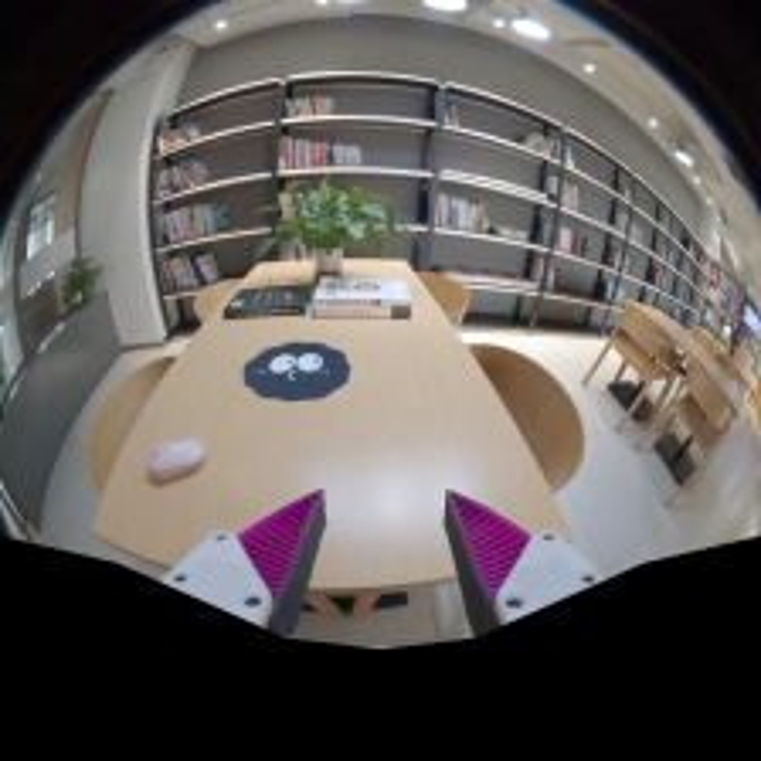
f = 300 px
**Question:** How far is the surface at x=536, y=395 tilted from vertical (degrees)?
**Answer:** 21°.

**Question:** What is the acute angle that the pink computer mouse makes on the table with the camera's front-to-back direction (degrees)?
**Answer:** 51°.

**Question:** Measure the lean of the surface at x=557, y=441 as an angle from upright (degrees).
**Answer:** 21°.

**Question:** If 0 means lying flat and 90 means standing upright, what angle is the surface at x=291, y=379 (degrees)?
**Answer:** 1°.

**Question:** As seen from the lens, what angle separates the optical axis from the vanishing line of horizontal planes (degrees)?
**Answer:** 37°.

